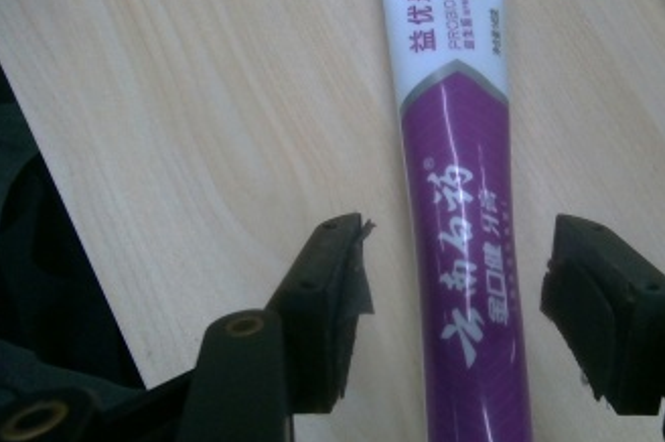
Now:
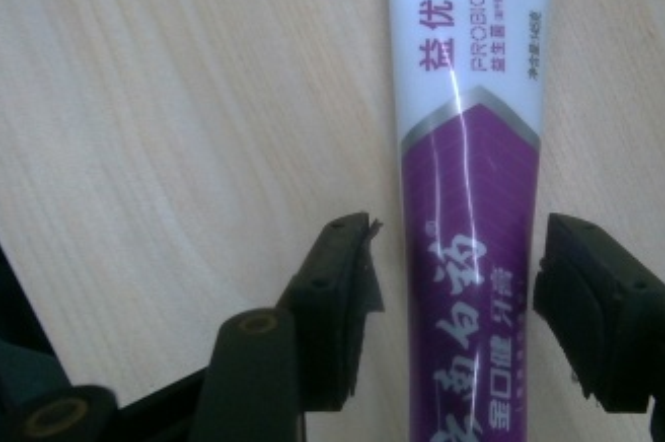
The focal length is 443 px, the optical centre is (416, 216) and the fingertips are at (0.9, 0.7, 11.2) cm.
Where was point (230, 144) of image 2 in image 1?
[264, 133]
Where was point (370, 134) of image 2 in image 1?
[374, 116]
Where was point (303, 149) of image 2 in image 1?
[322, 131]
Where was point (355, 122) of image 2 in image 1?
[362, 106]
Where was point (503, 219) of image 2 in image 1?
[484, 153]
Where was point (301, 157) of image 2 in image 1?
[321, 137]
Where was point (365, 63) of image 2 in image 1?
[369, 63]
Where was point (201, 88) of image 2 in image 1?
[241, 91]
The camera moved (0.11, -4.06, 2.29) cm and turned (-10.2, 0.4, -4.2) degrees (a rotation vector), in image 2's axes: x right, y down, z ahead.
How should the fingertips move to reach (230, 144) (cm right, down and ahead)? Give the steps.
In image 1: (264, 133)
Lens distortion: small
Corrected for the turn = (264, 133) rotated by (10.2, -0.4, 4.2) degrees = (262, 35)
Shift in y = 35 - 144 = -109 px
Pixels from centre = 35 - 216 = -181 px
Depth = (focal length · move down - pixels from centre · move ahead) / shift = (443 · (-4.06) - (-181) · 2.29) / (-109) = (-1798.58 - (-414.49)) / (-109) = -1384.09 / (-109) = 12.7 cm
Right of the camera = (x - centre x) · depth / focal length = (230 - 416) · 12.7 / 443 = -5.3 cm
Down from the camera = (y - centre y) · depth / focal length = (144 - 216) · 12.7 / 443 = -2.1 cm
Offset = (right, down, depth) - fingertips = (-5.3, -2.1, 12.7) - (0.9, 0.7, 11.2) = (-6.2, -2.8, 1.5) cm
Between the fingers? no
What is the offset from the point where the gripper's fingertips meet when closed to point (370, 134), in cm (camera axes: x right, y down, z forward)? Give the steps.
In image 1: (374, 116)
Lens distortion: small
Corrected for the turn = (374, 116) rotated by (10.2, -0.4, 4.2) degrees = (379, 25)
Shift in y = 25 - 134 = -109 px
Pixels from centre = 25 - 216 = -191 px
Depth = (focal length · move down - pixels from centre · move ahead) / shift = (443 · (-4.06) - (-191) · 2.29) / (-109) = (-1798.58 - (-437.39)) / (-109) = -1361.19 / (-109) = 12.5 cm
Right of the camera = (x - centre x) · depth / focal length = (370 - 416) · 12.5 / 443 = -1.3 cm
Down from the camera = (y - centre y) · depth / focal length = (134 - 216) · 12.5 / 443 = -2.3 cm
Offset = (right, down, depth) - fingertips = (-1.3, -2.3, 12.5) - (0.9, 0.7, 11.2) = (-2.2, -3.0, 1.3) cm
Between the fingers? no
